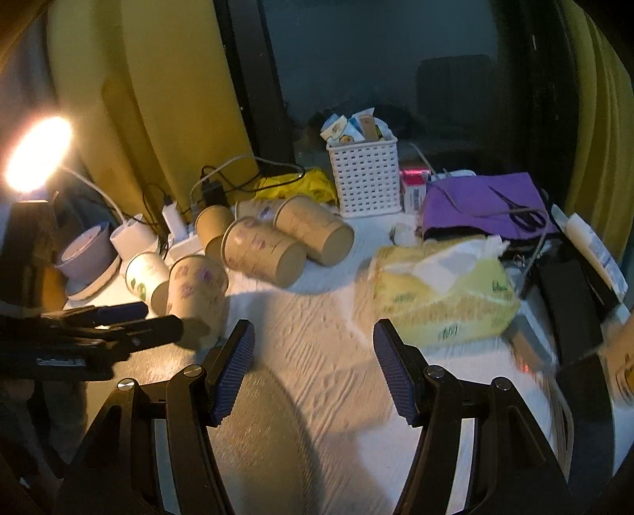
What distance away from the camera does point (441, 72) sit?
40.0 cm

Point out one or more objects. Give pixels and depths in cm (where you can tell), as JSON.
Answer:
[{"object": "white basket", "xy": [364, 178], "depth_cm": 33.4}, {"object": "tissue pack", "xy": [439, 292]}, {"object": "purple cloth", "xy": [483, 201], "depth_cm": 27.5}]

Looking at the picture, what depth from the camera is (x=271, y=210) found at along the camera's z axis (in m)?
0.33

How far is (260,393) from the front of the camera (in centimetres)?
17.6

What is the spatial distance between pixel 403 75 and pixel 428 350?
0.53 meters

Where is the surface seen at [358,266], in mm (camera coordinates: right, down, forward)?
(52, 8, 286)

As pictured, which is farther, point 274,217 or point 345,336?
point 274,217

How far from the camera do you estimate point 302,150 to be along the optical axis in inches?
17.95

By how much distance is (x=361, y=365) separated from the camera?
0.610 feet

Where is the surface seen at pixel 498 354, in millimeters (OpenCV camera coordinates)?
(157, 81, 152)

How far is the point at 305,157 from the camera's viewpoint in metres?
0.47

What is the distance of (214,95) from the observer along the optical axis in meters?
0.30

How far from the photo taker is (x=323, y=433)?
0.472 ft

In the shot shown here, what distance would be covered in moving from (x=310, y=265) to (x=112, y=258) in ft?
1.42

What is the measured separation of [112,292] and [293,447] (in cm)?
42.1

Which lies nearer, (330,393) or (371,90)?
(330,393)

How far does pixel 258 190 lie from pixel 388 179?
19.1 cm

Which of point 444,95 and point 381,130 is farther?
point 444,95
